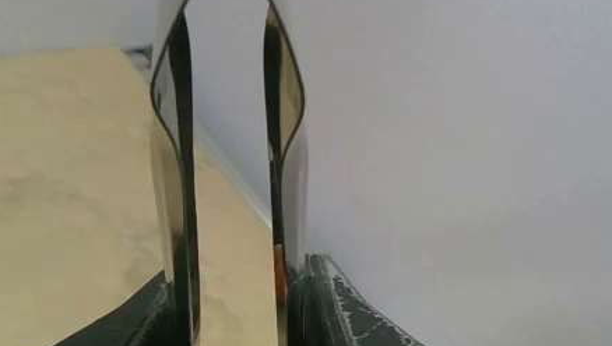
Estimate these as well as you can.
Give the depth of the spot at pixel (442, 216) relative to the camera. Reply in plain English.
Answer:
That's 60.8 centimetres.
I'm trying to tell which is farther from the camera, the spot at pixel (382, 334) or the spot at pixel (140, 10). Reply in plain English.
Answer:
The spot at pixel (140, 10).
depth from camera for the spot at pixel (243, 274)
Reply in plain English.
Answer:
Maybe 60.2 centimetres.
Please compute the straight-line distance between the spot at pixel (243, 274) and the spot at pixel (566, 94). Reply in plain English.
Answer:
Around 34.0 centimetres, point to point.
